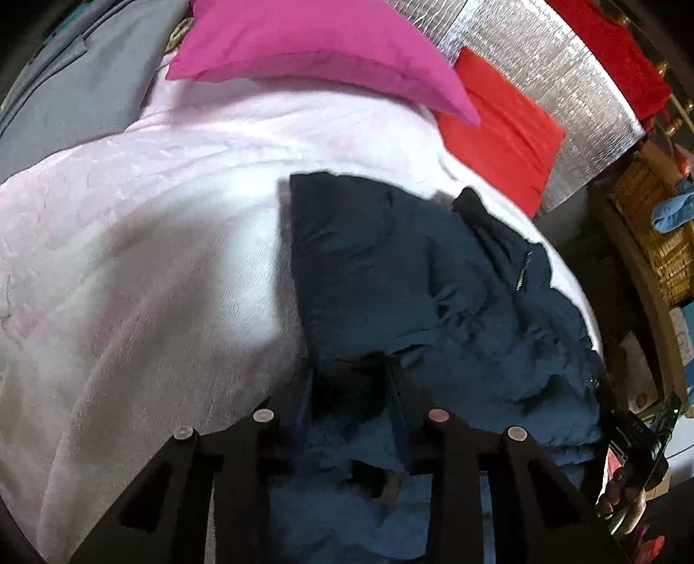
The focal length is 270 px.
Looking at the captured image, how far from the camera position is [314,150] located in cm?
27.0

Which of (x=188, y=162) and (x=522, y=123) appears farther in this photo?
(x=522, y=123)

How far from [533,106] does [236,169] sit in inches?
31.26

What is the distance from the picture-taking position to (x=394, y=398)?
0.09 metres

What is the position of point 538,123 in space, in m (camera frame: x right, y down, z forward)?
(0.531, -0.482, 0.474)

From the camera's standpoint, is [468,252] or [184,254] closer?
[184,254]

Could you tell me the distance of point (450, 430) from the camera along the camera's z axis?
0.07 m

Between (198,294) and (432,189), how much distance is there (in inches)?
12.42

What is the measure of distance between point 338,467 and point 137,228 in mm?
185

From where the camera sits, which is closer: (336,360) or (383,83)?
(336,360)

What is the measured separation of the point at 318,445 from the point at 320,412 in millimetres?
17

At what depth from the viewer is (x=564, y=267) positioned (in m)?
0.55

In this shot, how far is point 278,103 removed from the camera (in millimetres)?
245

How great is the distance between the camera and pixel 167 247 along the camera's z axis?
136 millimetres

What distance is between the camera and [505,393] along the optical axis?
12.5 centimetres

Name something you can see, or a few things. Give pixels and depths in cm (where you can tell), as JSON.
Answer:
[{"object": "navy padded jacket", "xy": [433, 295], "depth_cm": 14.5}, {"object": "magenta pillow", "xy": [312, 47]}, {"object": "wicker basket", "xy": [654, 242]}, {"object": "grey garment", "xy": [73, 90]}, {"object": "pale pink-white blanket", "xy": [143, 260], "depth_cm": 12.5}]

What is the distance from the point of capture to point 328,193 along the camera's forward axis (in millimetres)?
169

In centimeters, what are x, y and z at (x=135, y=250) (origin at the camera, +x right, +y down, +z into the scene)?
(-13.1, -2.9, 12.5)
